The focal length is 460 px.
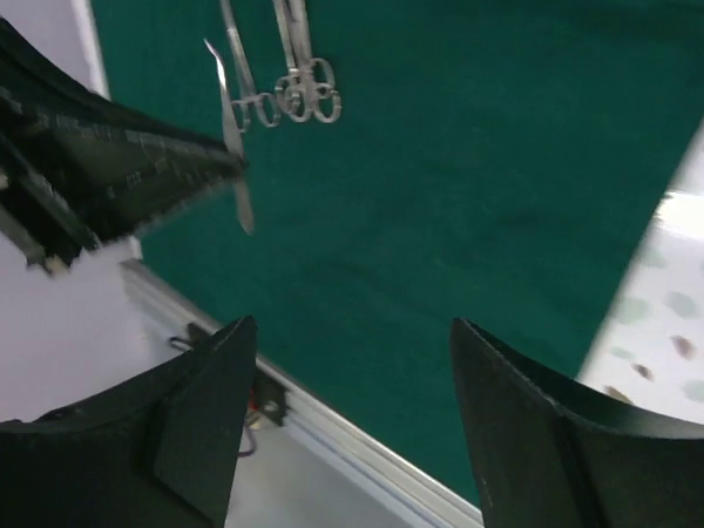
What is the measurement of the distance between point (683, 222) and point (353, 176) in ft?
0.70

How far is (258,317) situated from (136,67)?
0.30m

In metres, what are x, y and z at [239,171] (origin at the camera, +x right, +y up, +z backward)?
(-0.056, 0.046, -0.231)

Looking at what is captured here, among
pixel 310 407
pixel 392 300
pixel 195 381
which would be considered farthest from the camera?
pixel 310 407

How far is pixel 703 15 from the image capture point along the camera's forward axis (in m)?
0.19

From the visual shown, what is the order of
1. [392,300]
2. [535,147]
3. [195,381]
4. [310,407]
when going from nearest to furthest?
[195,381], [535,147], [392,300], [310,407]

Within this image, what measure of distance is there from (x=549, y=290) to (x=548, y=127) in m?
0.10

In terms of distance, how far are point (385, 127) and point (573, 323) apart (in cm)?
17.6

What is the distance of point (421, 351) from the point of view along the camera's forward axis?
0.38 m

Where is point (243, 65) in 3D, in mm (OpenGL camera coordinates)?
(-90, 166, -386)

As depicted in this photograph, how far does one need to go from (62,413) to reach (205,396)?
0.03 meters

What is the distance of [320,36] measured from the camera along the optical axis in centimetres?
32.4

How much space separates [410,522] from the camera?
0.48 meters

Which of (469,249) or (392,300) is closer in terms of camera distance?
(469,249)

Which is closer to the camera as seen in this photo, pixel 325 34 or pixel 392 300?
pixel 325 34

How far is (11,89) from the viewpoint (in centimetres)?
18.2

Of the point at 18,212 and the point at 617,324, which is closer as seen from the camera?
the point at 18,212

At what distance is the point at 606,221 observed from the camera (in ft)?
0.81

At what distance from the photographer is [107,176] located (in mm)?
216

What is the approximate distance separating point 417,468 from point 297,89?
359 mm

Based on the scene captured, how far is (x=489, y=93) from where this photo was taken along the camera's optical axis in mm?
262

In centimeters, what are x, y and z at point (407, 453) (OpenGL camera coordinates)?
(5.4, -18.3, -44.2)

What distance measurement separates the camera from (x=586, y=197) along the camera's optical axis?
249mm
